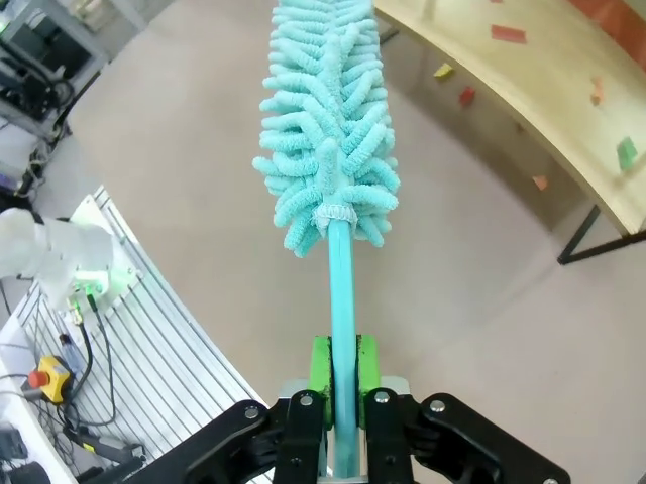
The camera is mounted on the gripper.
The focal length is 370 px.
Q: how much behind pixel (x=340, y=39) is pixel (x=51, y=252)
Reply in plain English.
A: It's 34.3 centimeters farther away.
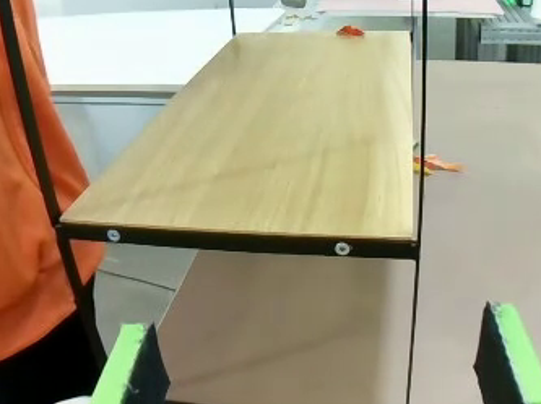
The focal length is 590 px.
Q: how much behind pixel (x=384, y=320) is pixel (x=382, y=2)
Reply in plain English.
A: It's 140.3 centimeters farther away.
